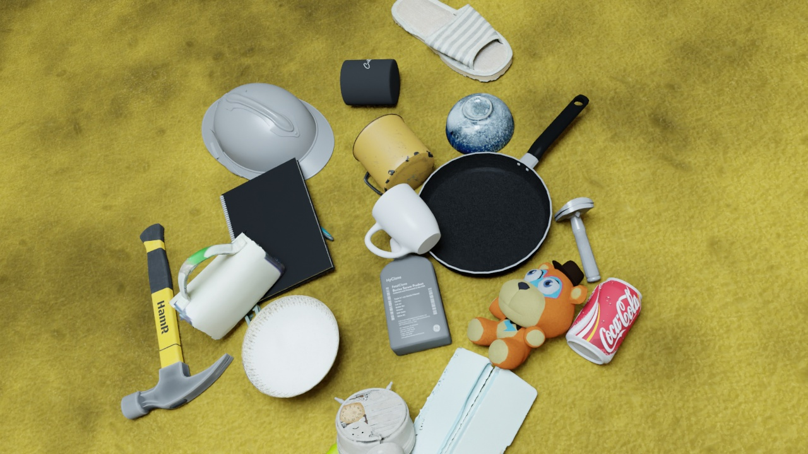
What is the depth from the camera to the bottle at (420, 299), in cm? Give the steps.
Edge pixels: (401, 258), (423, 351)
Actual span parallel to the image plane ≈ 14.0 cm
Span in pixels = √((423 − 401)² + (351 − 258)²) = 96 px
Focal length ≈ 580 px
Distance from the camera = focal length × actual span ÷ span in pixels = 580 × 14.0 ÷ 96 = 84.6 cm
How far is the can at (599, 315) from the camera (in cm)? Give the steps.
Edge pixels: (628, 282), (582, 357)
Actual span parallel to the image plane ≈ 11.6 cm
Span in pixels = √((628 − 582)² + (357 − 282)²) = 88 px
Distance from the camera = focal length × actual span ÷ span in pixels = 580 × 11.6 ÷ 88 = 76.5 cm
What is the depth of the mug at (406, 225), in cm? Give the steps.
Edge pixels: (365, 235), (440, 235)
Actual span parallel to the image plane ≈ 11.0 cm
Span in pixels = 440 − 365 = 75 px
Distance from the camera = focal length × actual span ÷ span in pixels = 580 × 11.0 ÷ 75 = 85.1 cm
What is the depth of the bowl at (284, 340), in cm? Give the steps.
Edge pixels: (290, 295), (290, 397)
Actual span parallel to the image plane ≈ 14.8 cm
Span in pixels = 397 − 295 = 102 px
Distance from the camera = focal length × actual span ÷ span in pixels = 580 × 14.8 ÷ 102 = 84.2 cm
